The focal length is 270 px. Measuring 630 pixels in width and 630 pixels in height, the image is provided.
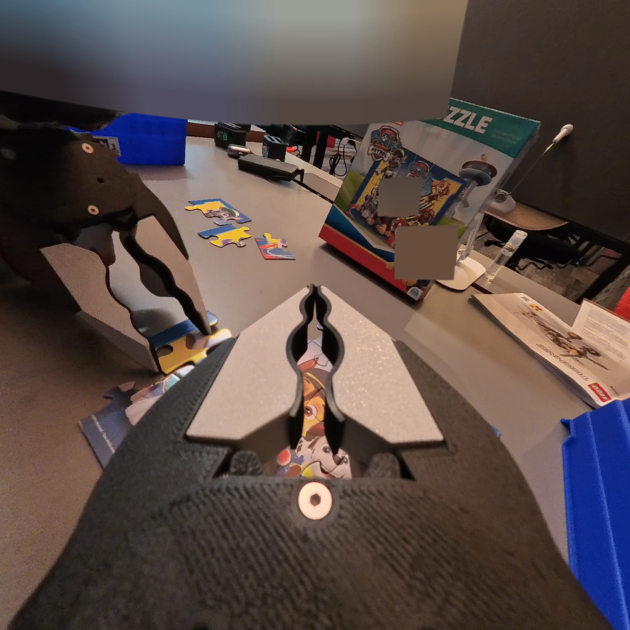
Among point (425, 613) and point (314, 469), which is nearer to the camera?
point (425, 613)

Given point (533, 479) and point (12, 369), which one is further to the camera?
point (533, 479)

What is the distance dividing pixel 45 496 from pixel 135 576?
0.527 feet

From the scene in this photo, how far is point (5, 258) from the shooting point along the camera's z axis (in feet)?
0.498

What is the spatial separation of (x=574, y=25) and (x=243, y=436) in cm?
50.7

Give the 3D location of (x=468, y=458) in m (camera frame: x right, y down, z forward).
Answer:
(0.034, 0.032, 0.061)

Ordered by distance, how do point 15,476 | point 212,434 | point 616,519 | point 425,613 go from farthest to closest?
point 616,519, point 15,476, point 212,434, point 425,613

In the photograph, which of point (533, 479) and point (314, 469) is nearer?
point (314, 469)

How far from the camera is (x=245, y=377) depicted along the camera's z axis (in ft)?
0.265

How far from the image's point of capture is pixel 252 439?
0.214ft

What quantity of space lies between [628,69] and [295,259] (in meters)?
0.396

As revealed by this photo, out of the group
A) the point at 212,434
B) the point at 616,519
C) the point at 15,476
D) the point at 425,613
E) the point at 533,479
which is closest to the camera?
the point at 425,613

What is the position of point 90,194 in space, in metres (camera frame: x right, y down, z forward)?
(-0.145, -0.079, 0.177)

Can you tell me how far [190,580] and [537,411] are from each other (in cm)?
33.5

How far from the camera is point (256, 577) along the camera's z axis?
42 mm

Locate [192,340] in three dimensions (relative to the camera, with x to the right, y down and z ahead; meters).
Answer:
(-0.106, 0.021, 0.238)

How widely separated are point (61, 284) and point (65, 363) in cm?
6.9

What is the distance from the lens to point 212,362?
8.6cm

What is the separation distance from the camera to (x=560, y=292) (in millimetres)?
2302

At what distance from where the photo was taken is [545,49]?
11.93 inches

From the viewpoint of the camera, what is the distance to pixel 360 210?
380 mm

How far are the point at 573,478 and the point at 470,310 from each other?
221 millimetres

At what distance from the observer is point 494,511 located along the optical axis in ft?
0.172
